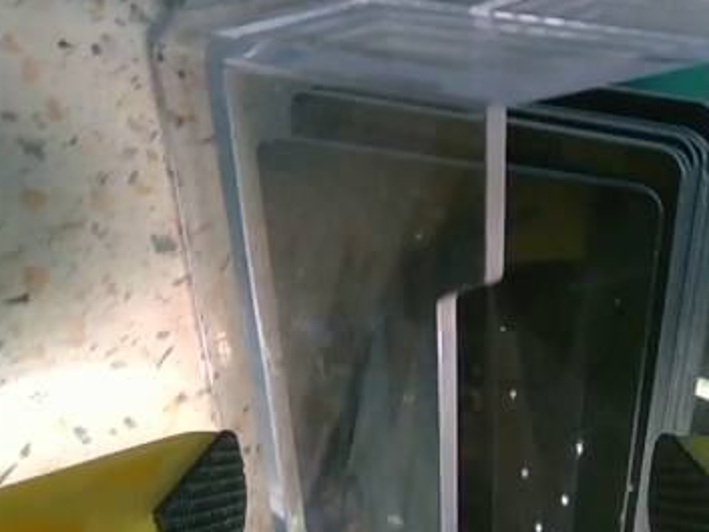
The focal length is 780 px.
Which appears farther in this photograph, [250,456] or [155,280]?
[250,456]

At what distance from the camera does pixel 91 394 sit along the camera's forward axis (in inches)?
4.72

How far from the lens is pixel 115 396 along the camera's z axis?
12.3 cm

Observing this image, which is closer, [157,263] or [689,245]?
[689,245]

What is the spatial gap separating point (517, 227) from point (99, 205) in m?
0.06

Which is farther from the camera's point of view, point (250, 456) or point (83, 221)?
point (250, 456)

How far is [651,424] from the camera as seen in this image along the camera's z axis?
10.4cm

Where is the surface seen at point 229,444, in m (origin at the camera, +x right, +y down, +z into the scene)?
(-0.014, 0.020, 0.092)

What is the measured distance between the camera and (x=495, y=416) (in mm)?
110

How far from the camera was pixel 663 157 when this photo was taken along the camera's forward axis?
0.278 feet

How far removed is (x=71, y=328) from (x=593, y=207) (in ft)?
0.24

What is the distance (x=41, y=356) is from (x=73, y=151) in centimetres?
2.9

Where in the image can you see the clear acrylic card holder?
(376, 209)

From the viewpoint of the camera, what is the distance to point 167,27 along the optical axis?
0.339ft

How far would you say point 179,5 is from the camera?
0.10 metres

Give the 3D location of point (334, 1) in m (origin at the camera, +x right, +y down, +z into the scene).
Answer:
(-0.003, -0.040, 0.115)

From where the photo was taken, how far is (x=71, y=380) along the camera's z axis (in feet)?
0.38

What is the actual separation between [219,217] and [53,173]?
0.082ft
